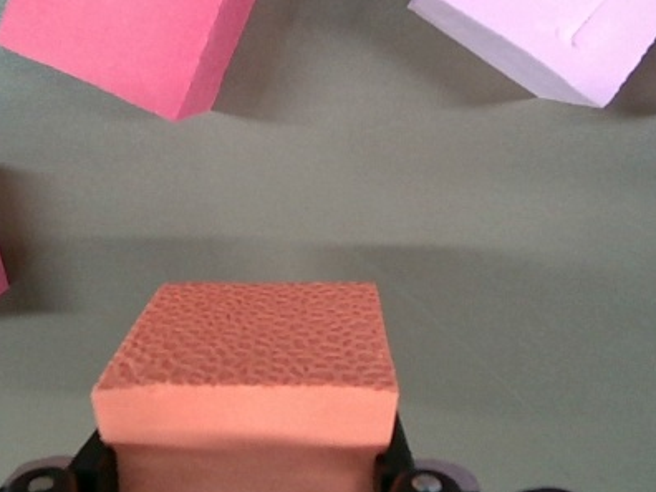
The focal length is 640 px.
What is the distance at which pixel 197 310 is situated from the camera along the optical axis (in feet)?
0.541

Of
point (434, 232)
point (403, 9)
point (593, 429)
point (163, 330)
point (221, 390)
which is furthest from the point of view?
point (593, 429)

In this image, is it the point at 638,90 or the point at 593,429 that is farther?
the point at 593,429

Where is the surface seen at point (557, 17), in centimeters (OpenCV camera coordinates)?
(6.6, -6.6, 18.3)

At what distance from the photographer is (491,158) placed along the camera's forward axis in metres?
0.254

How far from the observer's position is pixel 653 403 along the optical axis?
0.925ft

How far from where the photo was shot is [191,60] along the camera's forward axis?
0.616 ft

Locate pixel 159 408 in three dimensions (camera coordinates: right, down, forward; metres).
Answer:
(-0.034, 0.033, 0.130)

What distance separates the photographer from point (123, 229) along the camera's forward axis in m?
0.265

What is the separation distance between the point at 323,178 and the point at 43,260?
0.125m

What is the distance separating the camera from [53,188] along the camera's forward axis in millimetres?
261

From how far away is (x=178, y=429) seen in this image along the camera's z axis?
5.22 inches

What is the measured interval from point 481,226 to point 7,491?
197 mm

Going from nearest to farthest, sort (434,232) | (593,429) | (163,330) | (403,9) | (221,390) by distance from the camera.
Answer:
1. (221,390)
2. (163,330)
3. (403,9)
4. (434,232)
5. (593,429)

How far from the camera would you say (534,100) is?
0.813 ft

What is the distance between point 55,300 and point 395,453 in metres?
0.194

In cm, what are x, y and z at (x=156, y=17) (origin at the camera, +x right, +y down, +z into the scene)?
(-5.1, -6.8, 18.4)

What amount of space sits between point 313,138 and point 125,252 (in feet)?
0.306

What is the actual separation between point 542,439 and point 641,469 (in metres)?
0.045

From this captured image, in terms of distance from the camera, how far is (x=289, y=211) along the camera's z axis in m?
0.261

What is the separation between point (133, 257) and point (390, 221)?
0.356ft

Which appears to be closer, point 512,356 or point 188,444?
point 188,444
